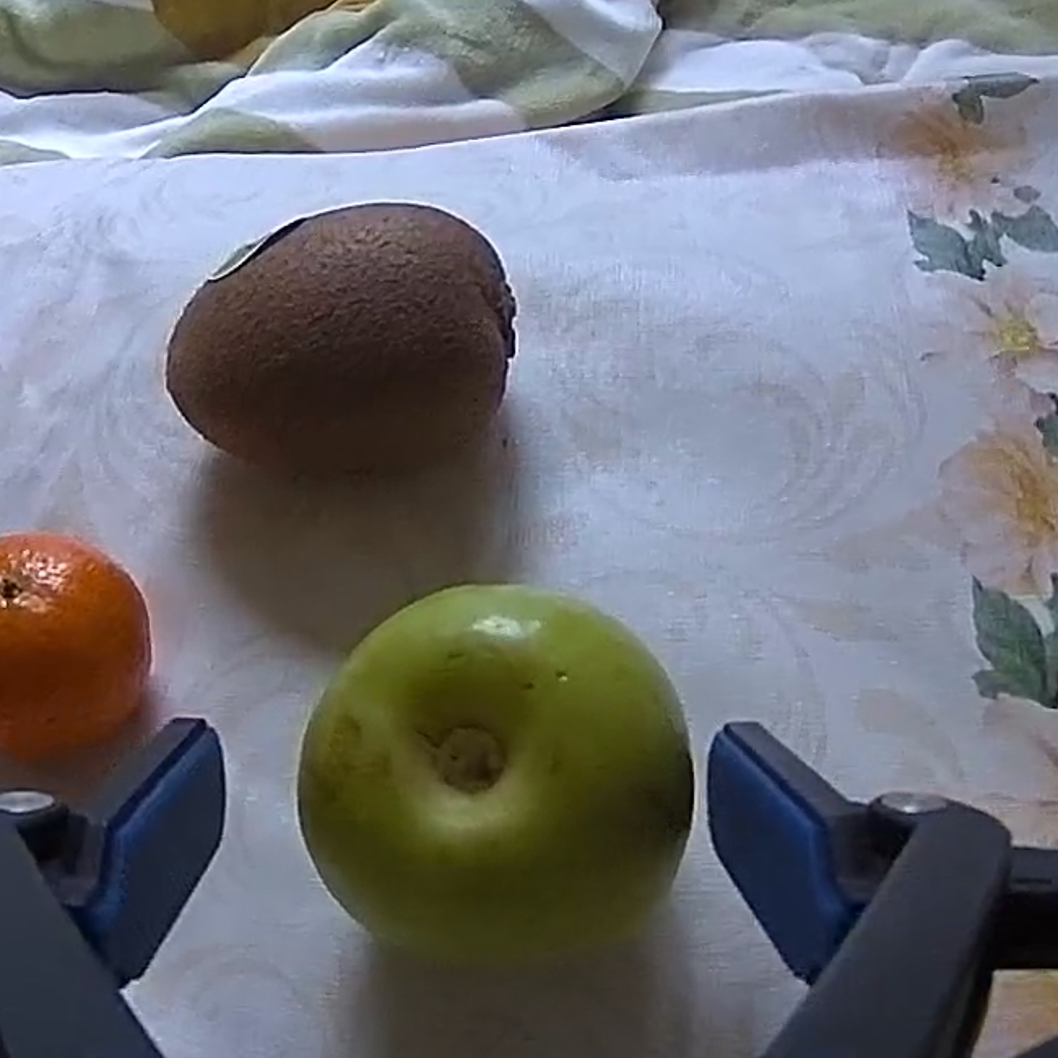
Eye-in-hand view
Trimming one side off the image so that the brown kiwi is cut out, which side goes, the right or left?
left

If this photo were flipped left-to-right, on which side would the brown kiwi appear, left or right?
right

